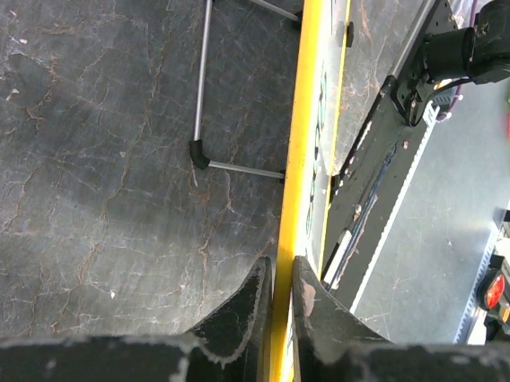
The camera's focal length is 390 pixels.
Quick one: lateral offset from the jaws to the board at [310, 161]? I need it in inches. 0.4 inches right
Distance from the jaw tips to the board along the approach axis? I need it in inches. 1.1 inches
